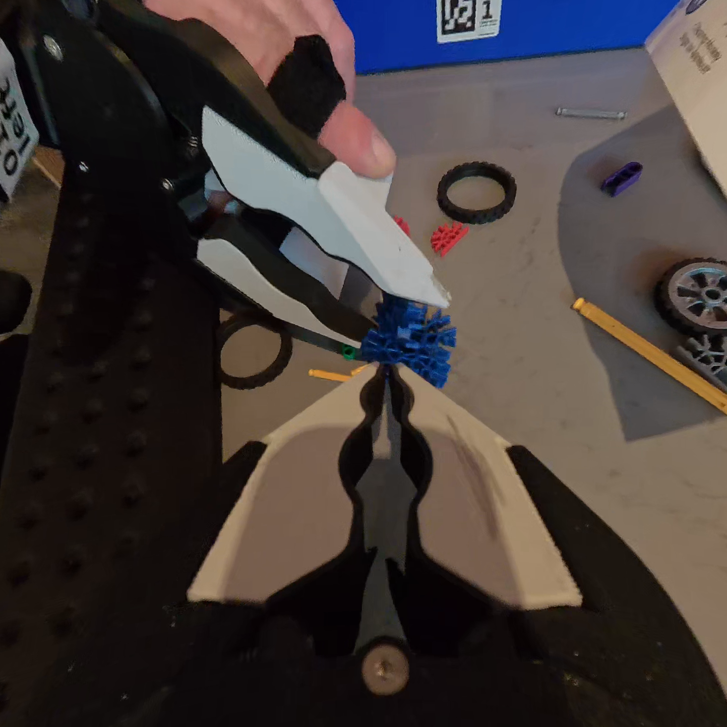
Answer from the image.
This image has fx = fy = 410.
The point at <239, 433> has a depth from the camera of 200 mm.
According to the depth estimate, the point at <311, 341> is 220 mm from the camera.
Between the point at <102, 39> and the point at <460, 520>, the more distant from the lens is the point at <102, 39>.
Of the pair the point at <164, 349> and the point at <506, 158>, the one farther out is the point at <506, 158>.
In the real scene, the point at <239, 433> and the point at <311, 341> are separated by 60 mm, point to point.
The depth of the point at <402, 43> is 307 mm.
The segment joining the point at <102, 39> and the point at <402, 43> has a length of 235 mm.
